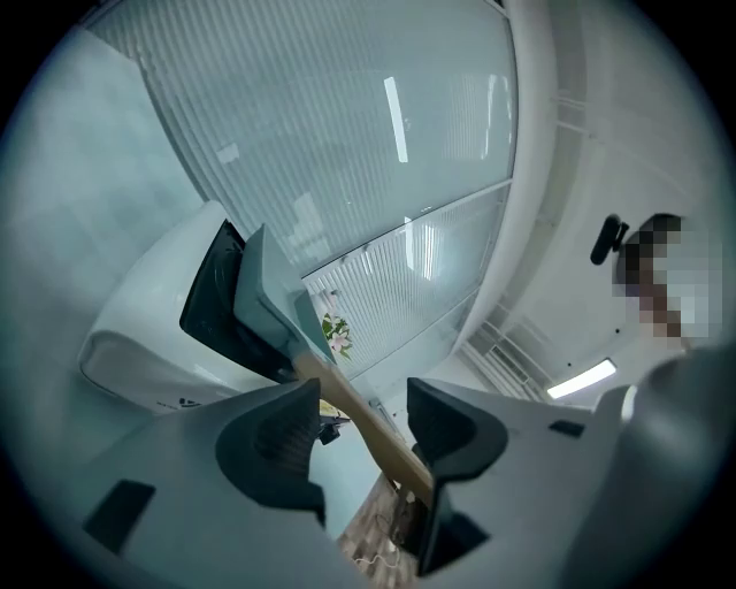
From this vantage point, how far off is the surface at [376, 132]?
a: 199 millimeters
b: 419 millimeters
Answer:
b
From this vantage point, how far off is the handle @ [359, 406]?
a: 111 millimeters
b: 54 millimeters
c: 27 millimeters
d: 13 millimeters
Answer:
a
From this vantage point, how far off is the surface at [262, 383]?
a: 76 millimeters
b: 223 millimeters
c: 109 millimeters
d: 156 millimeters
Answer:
c
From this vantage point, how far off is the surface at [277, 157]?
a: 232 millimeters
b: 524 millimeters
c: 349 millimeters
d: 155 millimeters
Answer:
c
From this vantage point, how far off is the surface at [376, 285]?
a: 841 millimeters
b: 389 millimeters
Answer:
a
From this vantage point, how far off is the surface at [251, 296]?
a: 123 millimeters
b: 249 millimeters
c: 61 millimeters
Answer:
a
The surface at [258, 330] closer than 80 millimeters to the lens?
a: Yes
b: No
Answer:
b
